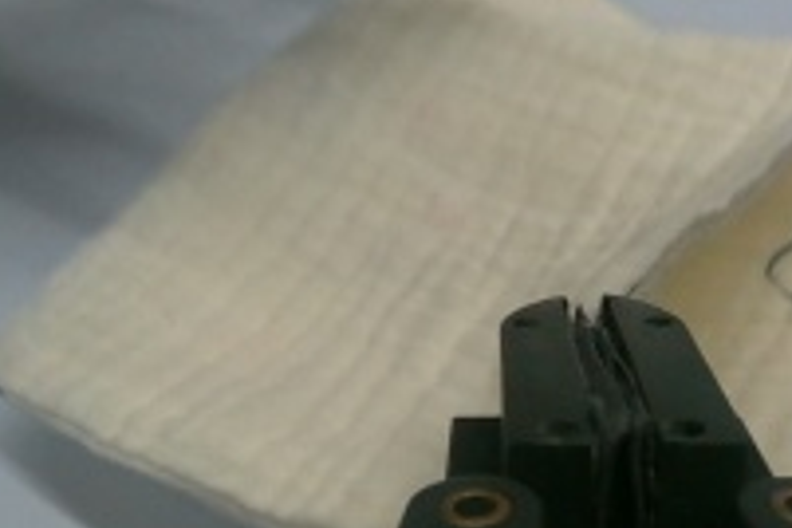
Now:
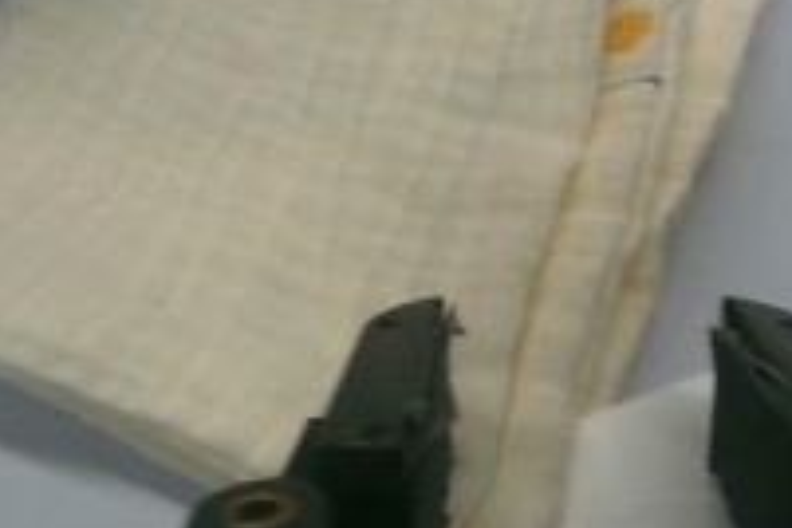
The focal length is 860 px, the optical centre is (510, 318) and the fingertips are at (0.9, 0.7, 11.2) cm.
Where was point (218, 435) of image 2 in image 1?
out of view
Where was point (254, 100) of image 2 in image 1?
[441, 252]
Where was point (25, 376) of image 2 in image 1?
[195, 484]
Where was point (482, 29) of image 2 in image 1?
[677, 207]
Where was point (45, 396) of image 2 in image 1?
[213, 502]
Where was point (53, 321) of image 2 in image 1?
[224, 434]
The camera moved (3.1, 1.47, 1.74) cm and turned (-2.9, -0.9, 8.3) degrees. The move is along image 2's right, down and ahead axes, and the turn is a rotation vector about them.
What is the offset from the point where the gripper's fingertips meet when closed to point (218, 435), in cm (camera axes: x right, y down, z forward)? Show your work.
Match in image 1: out of view, so can't triangulate
Depth by eye ≈ 11.3 cm
Right of the camera = (x − centre x) × depth ÷ focal length = (218 − 510) × 11.3 ÷ 860 = -3.8 cm
Down from the camera = (y − centre y) × depth ÷ focal length = (435 − 318) × 11.3 ÷ 860 = 1.5 cm
Offset = (right, down, depth) − fingertips = (-3.8, 1.5, 11.3) − (0.9, 0.7, 11.2) = (-4.7, 0.8, 0.1) cm
Between the fingers? maybe
